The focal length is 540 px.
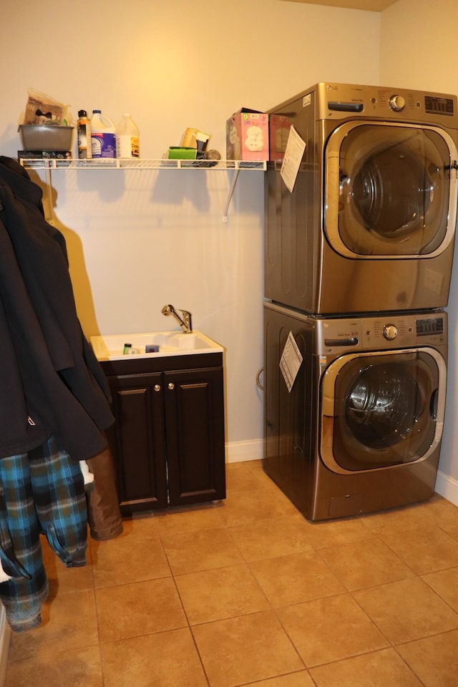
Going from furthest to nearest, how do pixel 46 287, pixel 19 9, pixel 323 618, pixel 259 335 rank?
pixel 259 335 > pixel 19 9 > pixel 323 618 > pixel 46 287

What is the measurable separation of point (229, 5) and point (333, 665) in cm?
283

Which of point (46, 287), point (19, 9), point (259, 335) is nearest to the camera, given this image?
point (46, 287)

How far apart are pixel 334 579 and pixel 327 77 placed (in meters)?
2.44

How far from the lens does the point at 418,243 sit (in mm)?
2297

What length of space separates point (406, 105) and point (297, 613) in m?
1.98

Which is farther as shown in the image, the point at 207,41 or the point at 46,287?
the point at 207,41

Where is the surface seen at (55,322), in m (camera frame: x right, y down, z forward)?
(-0.40, -0.05, 1.24)

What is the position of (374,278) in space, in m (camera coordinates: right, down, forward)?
(0.60, -0.27, 2.25)

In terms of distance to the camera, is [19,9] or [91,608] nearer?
[91,608]

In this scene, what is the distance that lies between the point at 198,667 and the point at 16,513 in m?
0.81

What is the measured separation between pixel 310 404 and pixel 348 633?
0.88 m

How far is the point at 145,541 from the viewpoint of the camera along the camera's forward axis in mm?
2316

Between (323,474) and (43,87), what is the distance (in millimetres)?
2150

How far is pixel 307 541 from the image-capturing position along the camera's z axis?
2.30 metres

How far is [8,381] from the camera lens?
1.14 meters

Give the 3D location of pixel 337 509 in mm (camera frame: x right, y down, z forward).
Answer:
(484, 739, 2418)

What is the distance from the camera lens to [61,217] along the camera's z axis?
261 cm

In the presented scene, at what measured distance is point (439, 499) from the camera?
8.64ft

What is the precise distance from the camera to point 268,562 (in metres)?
2.16

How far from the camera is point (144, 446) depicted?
7.93ft

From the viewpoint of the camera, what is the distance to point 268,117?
8.34 feet

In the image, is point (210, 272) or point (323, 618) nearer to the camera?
point (323, 618)
